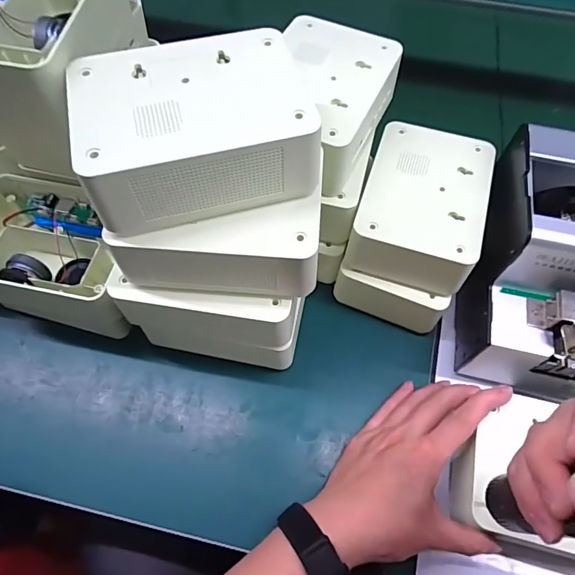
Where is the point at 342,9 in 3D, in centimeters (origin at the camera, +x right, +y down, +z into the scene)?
(9.6, -48.0, 74.0)

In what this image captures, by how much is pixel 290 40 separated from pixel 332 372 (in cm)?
30.1

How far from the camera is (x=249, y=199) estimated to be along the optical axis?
27.5cm

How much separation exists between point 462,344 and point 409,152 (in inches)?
7.28

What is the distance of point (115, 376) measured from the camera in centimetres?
39.9

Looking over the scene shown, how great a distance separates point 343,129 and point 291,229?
0.322ft

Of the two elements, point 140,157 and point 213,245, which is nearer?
point 140,157

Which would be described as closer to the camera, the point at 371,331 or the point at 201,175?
the point at 201,175

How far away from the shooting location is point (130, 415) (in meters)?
0.382

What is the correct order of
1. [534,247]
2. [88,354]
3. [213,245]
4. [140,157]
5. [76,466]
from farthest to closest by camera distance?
[88,354] → [76,466] → [534,247] → [213,245] → [140,157]

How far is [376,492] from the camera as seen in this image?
299 millimetres

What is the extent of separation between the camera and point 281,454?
0.381 meters

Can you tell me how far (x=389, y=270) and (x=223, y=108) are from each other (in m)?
0.197

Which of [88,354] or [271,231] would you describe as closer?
[271,231]

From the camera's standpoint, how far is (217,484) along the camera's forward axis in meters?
0.363

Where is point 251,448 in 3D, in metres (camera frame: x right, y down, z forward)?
(-0.032, 0.142, 0.378)

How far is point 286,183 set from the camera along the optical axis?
0.268 meters

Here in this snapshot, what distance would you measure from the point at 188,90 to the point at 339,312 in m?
0.257

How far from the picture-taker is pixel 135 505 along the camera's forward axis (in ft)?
1.163

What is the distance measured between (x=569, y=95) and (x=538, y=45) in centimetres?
14.9

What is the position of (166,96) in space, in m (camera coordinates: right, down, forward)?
(-0.071, -0.112, 0.251)

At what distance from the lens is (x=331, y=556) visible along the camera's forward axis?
0.896 ft

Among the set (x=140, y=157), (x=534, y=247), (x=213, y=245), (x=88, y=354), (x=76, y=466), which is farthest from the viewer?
(x=88, y=354)
